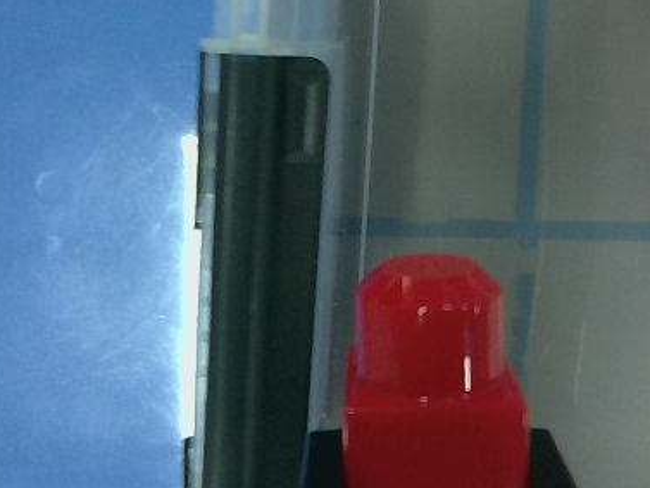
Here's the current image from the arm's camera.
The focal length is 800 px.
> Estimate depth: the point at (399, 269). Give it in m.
About 0.151 m
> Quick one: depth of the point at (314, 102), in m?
About 0.169 m
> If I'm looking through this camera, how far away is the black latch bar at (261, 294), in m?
About 0.176 m
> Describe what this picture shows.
A blurry close-up shows a shiny red piece at the bottom, a long dark strip beside clear plastic, a blue surface on the left, and a greyish surface with blue lines on the right.
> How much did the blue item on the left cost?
The photo can't show that.
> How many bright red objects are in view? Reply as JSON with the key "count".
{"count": 1}
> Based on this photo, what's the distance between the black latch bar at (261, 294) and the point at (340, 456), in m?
About 0.042 m
